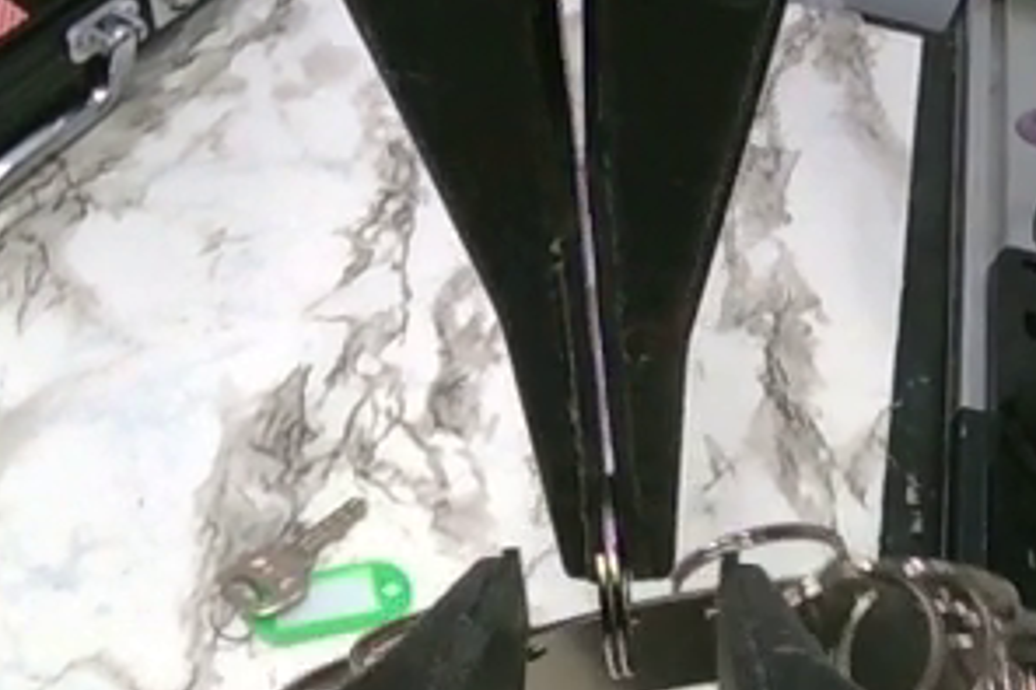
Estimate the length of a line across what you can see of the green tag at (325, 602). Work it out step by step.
True size ~ 4.8 cm
Endpoints: (251, 619), (409, 585)
Size in the image = sqrt((409 - 251)**2 + (619 - 585)**2) = 162 px
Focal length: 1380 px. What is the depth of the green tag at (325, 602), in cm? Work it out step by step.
Depth = focal length * true size / size in the image = 1380 * 4.8 / 162 = 40.9 cm
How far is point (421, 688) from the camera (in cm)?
10.5
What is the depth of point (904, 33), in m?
0.673
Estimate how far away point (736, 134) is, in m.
0.125
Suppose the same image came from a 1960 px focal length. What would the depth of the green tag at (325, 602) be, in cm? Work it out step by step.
Depth = focal length * true size / size in the image = 1960 * 4.8 / 162 = 58.1 cm
